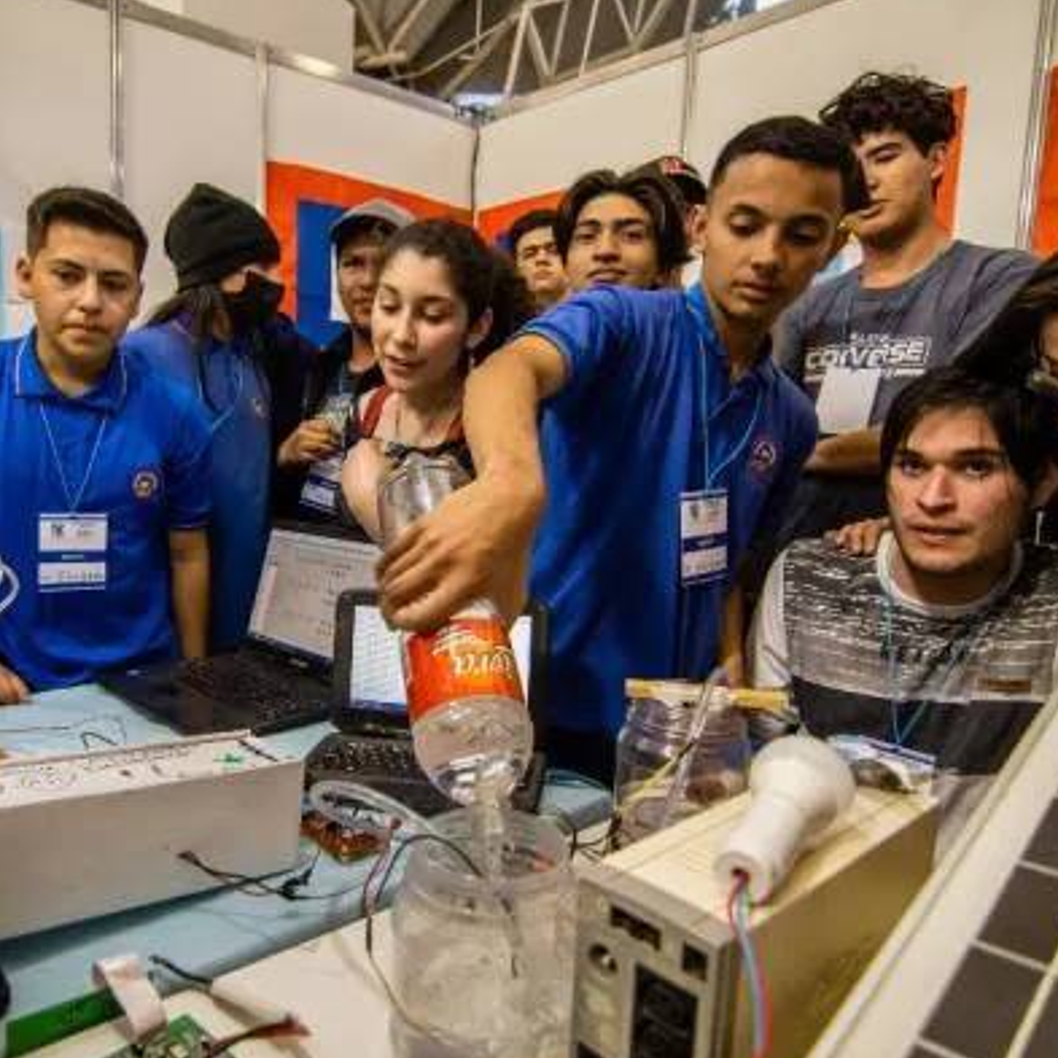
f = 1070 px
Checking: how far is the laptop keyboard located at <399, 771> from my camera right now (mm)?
1166

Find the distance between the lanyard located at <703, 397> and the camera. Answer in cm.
130.3

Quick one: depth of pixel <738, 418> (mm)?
1347

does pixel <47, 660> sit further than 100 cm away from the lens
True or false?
True.

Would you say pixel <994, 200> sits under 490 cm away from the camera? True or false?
True.

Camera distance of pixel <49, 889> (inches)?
33.6

